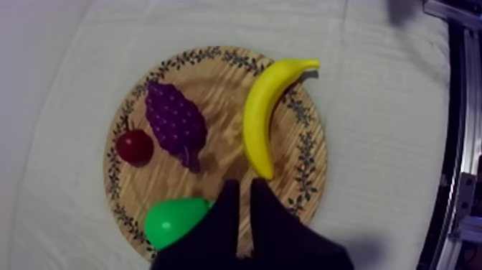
Turned a quarter turn counterclockwise, would the small red fruit near column 134, row 146 sit above the yellow banana in the picture?
No.
Sweeping upward from the bottom border of the picture, would the green pear be reached before the purple grapes near column 176, row 122?
Yes.
Want the small red fruit near column 134, row 146 closer to the image centre? Push it from which side, right or left?
Left.
Splitting the picture with one vertical line so the green pear and the yellow banana land on different sides, which side gets the green pear: left or right?
Left.
